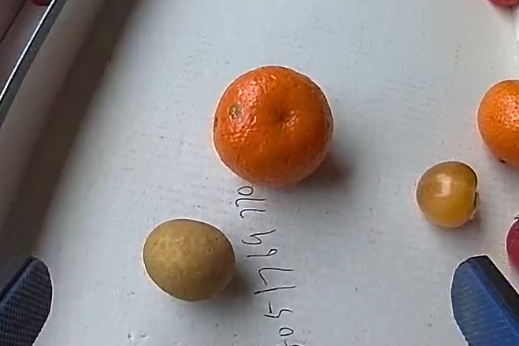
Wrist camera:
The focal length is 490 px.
If the picture were reflected across its vertical centre line, is the brown-green fruit at (x=189, y=260) then to the left or right of the yellow tomato at (x=447, y=193)? Answer: right
Reading the picture upward from its lower edge, which comes last, the yellow tomato at (x=447, y=193) or the brown-green fruit at (x=189, y=260)? Answer: the yellow tomato
Should a gripper that must stay clear of the brown-green fruit at (x=189, y=260) avoid moving left from the yellow tomato at (x=447, y=193), as seen by the camera? Answer: yes
